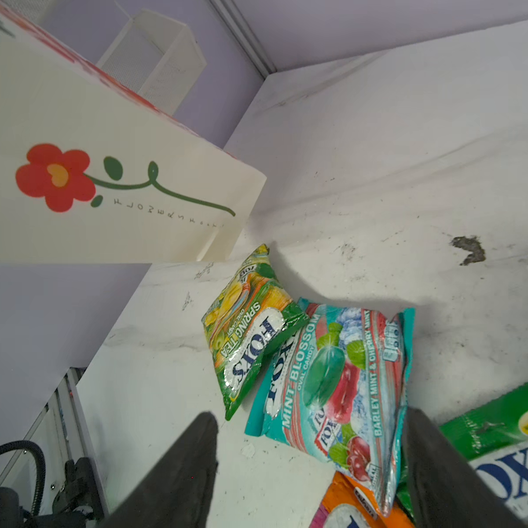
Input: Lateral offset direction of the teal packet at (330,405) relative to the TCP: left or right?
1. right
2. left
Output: 1
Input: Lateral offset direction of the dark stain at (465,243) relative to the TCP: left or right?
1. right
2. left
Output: 1
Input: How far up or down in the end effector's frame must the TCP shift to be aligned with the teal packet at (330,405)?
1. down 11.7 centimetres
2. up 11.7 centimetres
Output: 1
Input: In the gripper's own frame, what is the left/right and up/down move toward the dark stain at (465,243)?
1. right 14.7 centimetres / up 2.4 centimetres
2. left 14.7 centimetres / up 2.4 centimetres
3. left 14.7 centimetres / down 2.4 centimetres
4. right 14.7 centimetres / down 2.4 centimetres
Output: 4
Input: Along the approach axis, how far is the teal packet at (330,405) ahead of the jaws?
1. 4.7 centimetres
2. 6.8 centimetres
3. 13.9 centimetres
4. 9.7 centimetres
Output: 4
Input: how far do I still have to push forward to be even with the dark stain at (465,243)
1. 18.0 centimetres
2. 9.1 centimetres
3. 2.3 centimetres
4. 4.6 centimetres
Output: 1
